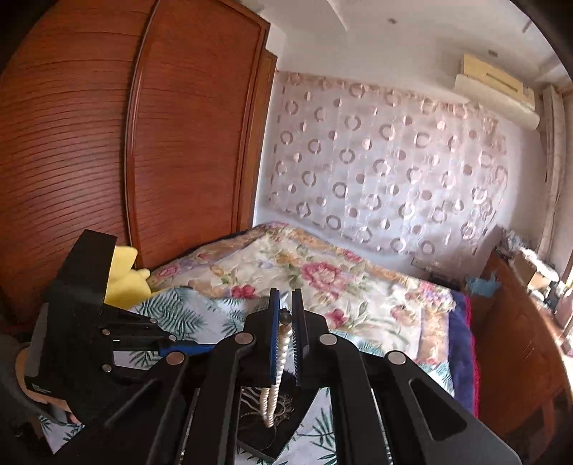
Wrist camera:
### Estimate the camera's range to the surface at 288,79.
Roughly 179.0 cm.

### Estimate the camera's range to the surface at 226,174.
Roughly 119.1 cm.

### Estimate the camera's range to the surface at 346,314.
Roughly 86.6 cm.

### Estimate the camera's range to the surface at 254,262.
Roughly 108.7 cm.

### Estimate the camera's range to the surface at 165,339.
Roughly 16.1 cm.

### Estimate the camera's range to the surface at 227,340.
Roughly 7.7 cm.

